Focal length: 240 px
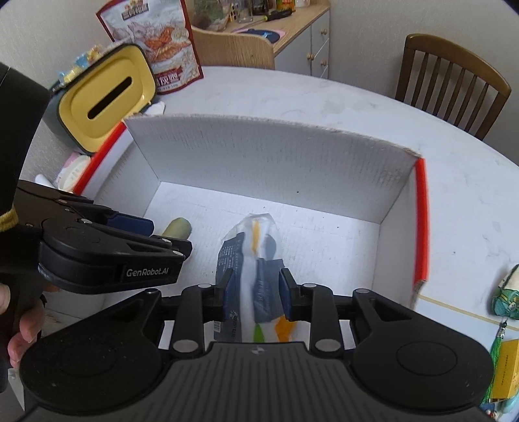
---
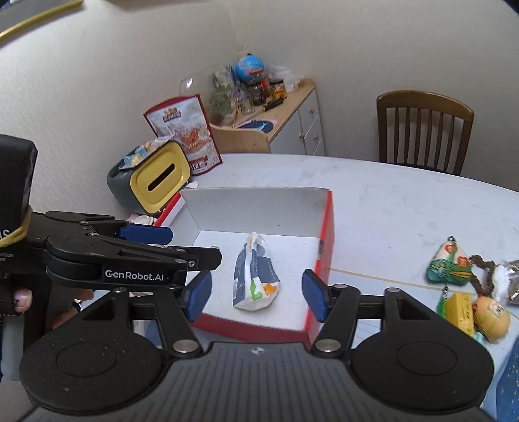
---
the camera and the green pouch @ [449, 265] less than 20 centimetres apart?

no

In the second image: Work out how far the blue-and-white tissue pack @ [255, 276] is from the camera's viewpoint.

The blue-and-white tissue pack @ [255, 276] sits about 31.8 centimetres away.

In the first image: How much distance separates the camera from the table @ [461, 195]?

Looks like 23.7 centimetres.

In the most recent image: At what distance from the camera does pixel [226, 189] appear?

It's about 40.4 centimetres away.

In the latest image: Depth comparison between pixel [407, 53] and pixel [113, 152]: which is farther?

I'd go with pixel [407, 53].

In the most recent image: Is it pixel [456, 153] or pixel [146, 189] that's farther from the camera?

It would be pixel [456, 153].

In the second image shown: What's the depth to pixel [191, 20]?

71.2 centimetres, roughly.

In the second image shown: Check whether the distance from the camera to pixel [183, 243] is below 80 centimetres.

yes

